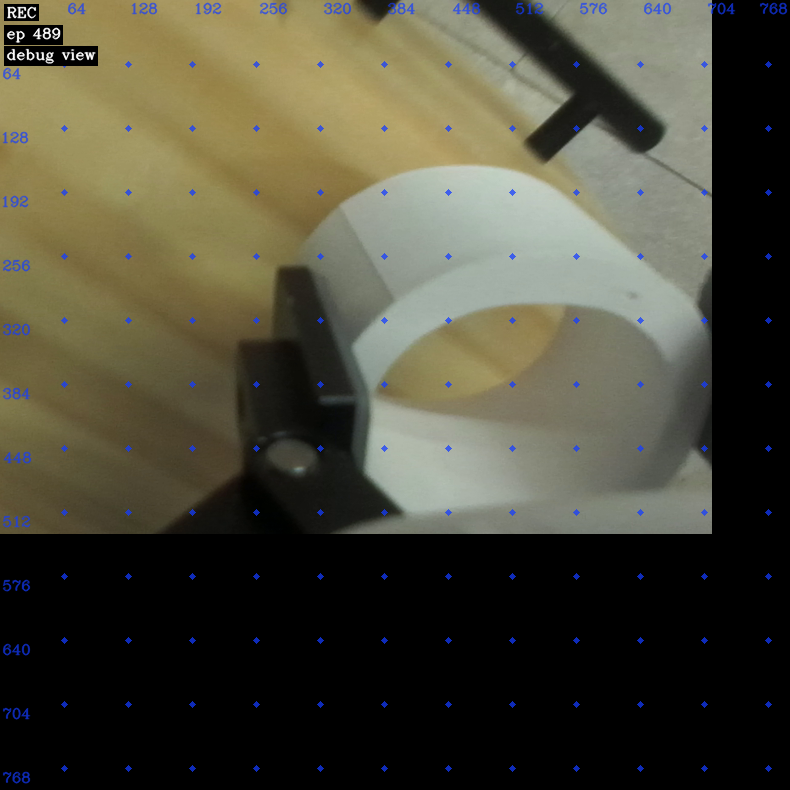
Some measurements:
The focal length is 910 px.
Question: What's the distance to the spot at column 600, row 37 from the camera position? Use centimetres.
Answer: Close to 38.8 cm.

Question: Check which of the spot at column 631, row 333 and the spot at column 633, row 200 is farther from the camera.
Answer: The spot at column 633, row 200.

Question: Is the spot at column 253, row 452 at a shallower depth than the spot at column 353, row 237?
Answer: Yes

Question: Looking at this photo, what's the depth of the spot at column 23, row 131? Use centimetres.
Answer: That's 20.0 cm.

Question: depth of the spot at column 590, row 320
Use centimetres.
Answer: 19.5 cm.

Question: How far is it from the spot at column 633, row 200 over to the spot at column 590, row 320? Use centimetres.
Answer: Roughly 25.6 cm in a straight line.

